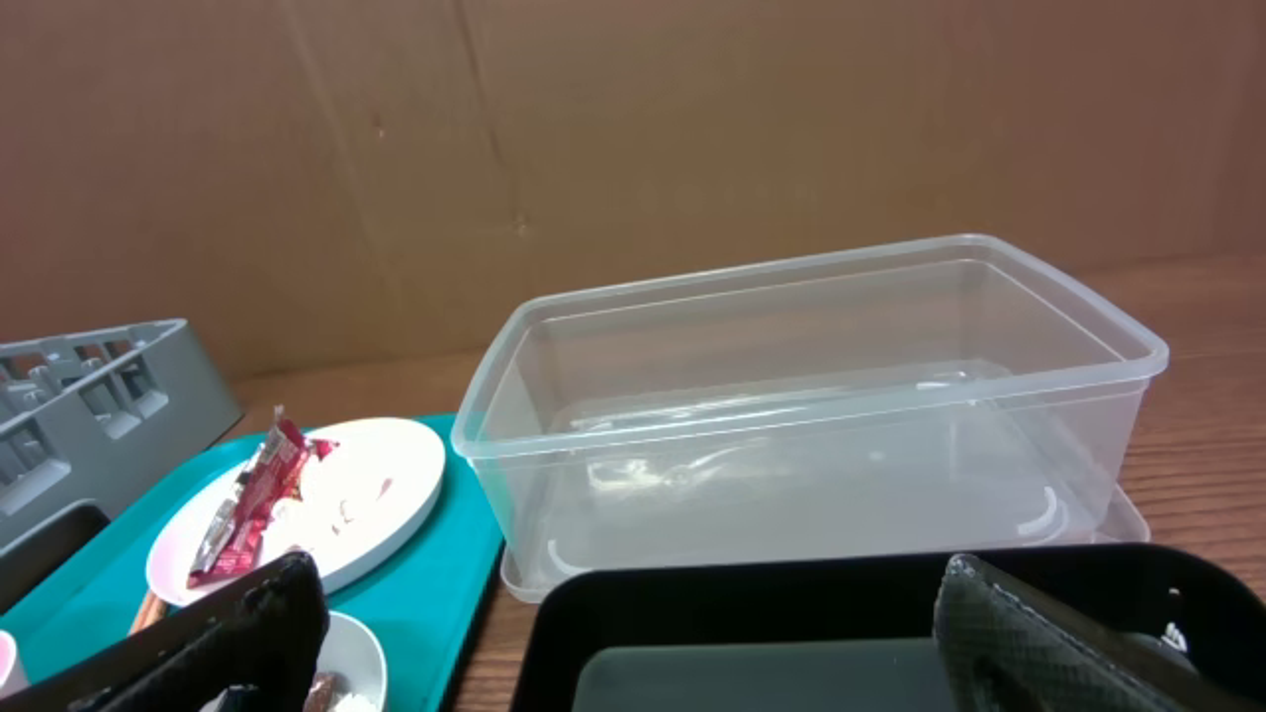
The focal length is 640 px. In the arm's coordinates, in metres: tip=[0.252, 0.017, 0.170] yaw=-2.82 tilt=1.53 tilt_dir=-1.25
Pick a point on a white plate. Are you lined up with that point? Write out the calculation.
White plate: at (388, 445)
Going straight down, the gripper lands: below the picture
Offset right in the picture: about -0.214 m
Offset up in the picture: about 0.327 m
Picture right, in the arm's axes = (cos(yaw), sin(yaw)) = (cos(-2.82), sin(-2.82)) = (-0.949, -0.316)
Picture up, in the arm's axes = (-sin(yaw), cos(yaw)) = (0.316, -0.949)
Move = offset right * picture right + offset up * picture up = -0.214 * (-0.949, -0.316) + 0.327 * (0.316, -0.949) = (0.306, -0.243) m
New position = tip + move = (0.252, 0.017) + (0.306, -0.243) = (0.558, -0.226) m
Length of the move = sqrt(0.306^2 + (-0.243)^2) = 0.391 m
Lined up (within 0.02 m)? 0.391 >= 0.02, so no
